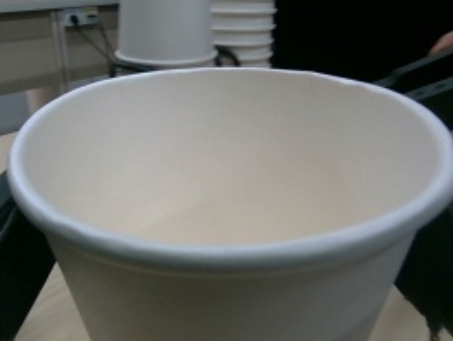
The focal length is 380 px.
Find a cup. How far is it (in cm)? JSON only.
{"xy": [230, 191], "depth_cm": 13.4}
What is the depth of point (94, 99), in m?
0.10
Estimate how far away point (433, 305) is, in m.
0.07
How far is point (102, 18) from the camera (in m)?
1.79
